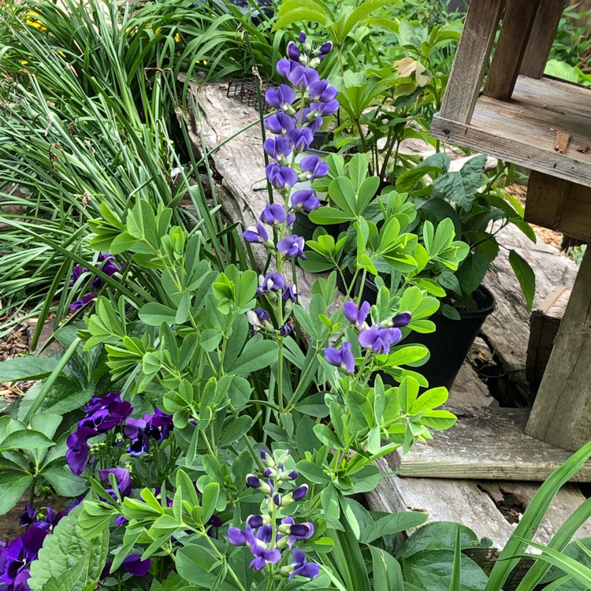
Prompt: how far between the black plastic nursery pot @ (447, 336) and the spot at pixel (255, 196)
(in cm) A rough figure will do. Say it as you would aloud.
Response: Sixty-eight centimetres.

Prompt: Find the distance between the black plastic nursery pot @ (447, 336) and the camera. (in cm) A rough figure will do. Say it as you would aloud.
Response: One hundred fifty-five centimetres.

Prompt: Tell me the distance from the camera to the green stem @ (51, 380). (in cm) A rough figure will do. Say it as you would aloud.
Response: One hundred forty-one centimetres.

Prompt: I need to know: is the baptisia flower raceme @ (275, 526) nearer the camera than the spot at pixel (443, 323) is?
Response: Yes.

